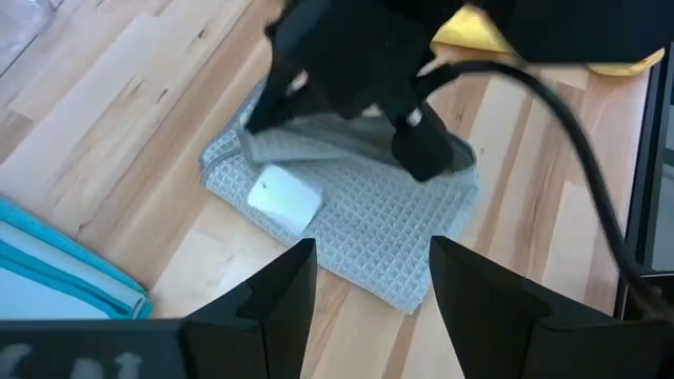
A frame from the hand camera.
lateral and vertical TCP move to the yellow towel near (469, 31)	Right 11.2 cm; up 9.0 cm.
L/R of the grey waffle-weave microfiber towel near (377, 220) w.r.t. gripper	Right.
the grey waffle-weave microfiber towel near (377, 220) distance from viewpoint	26.4 cm.
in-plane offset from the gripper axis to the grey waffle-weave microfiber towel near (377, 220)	Right 1.8 cm; down 5.5 cm.
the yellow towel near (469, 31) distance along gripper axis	25.9 cm.
